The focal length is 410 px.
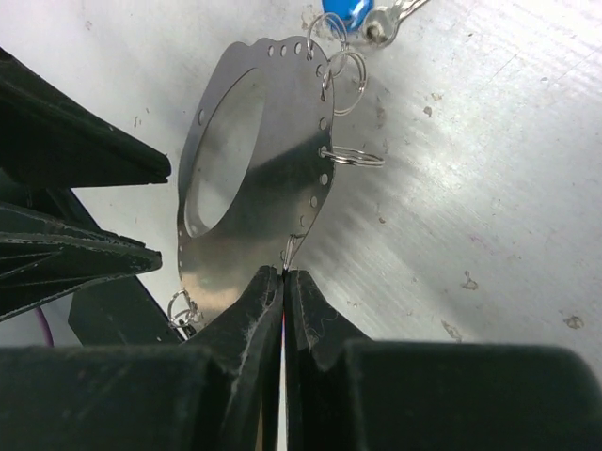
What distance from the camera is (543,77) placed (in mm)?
139

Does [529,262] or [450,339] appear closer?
[529,262]

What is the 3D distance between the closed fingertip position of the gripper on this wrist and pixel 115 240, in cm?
6.5

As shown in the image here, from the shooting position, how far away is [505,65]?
0.144 metres

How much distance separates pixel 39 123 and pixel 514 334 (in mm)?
206

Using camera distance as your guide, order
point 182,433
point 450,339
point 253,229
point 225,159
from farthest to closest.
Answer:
point 225,159 → point 253,229 → point 450,339 → point 182,433

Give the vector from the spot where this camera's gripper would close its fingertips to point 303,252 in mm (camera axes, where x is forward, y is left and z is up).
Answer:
(65, -8, 4)

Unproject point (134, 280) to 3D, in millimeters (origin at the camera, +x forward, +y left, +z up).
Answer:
(319, 132, -44)

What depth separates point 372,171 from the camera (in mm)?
182

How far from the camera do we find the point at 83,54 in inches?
11.72

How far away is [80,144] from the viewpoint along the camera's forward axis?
0.561 feet

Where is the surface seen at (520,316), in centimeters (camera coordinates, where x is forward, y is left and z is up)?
(15.8, -8.5, -3.5)

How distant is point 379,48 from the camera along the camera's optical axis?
0.169 meters

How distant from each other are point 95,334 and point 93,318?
0.017 m

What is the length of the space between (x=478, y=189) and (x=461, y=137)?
0.021 meters

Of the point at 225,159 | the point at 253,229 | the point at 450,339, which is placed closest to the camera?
the point at 450,339

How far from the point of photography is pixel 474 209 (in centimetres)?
16.0

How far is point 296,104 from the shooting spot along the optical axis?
0.183 m

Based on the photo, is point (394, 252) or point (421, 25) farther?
point (394, 252)

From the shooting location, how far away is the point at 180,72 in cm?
24.1

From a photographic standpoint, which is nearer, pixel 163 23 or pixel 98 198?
pixel 163 23

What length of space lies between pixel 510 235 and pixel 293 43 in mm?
125

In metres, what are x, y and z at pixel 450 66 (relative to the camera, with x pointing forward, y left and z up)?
(0.155, -0.056, 0.060)

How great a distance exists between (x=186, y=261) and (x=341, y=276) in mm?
106

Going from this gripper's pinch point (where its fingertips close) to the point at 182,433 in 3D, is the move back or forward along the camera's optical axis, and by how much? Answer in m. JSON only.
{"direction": "back", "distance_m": 0.115}

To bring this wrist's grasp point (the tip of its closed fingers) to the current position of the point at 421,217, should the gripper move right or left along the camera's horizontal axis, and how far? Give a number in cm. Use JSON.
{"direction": "right", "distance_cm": 5.7}

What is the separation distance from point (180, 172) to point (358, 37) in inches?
5.50
